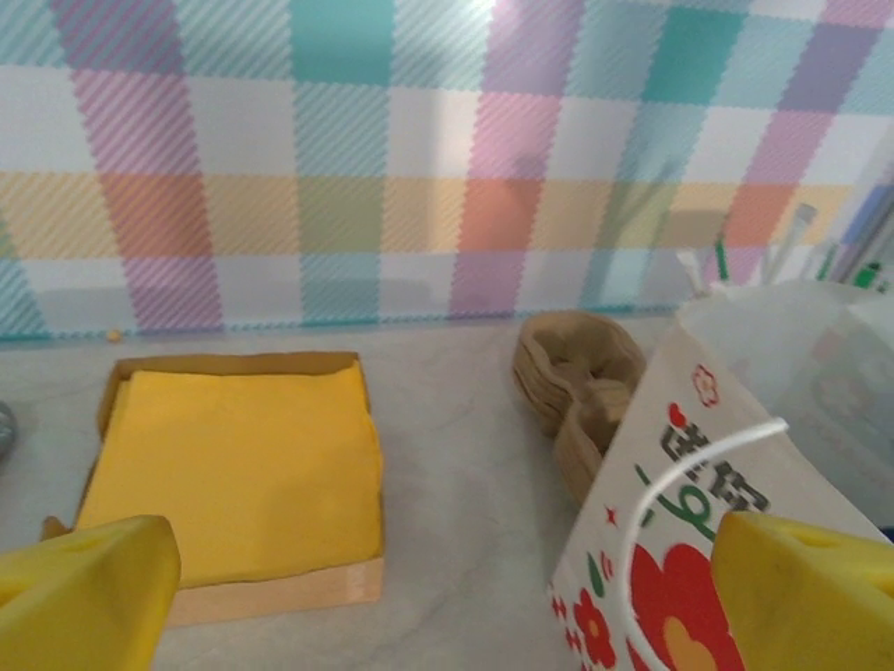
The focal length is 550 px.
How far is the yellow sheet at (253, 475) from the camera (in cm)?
40.5
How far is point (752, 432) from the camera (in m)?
0.178
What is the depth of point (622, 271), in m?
0.709
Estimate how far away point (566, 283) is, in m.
0.699
